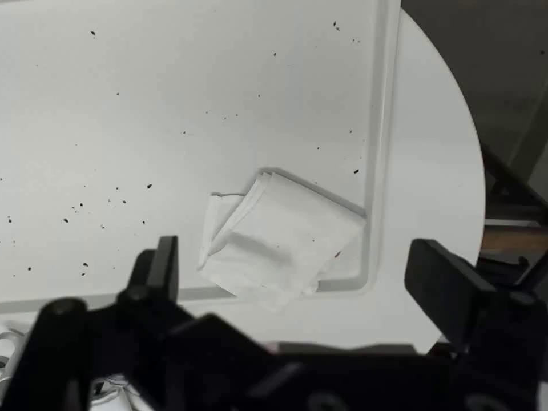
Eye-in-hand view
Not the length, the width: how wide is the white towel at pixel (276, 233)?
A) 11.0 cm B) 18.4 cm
B
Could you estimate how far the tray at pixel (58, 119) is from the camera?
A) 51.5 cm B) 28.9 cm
A
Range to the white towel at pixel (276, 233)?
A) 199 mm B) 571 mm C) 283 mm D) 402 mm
B
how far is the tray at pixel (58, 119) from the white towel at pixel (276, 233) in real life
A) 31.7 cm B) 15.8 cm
A
